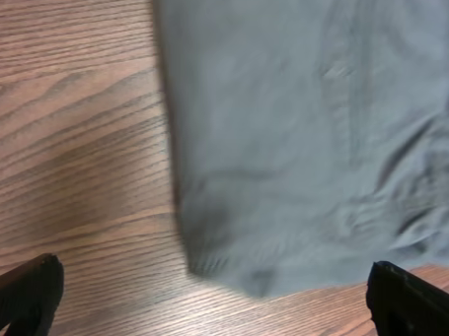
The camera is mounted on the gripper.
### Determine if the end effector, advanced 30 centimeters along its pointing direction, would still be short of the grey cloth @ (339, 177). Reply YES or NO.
NO.

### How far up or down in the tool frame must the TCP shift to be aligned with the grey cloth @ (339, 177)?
0.073 meters down.

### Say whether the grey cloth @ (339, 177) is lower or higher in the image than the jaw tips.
Higher.

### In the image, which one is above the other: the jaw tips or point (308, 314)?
The jaw tips.

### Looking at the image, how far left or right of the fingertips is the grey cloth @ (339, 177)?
0.114 meters right.

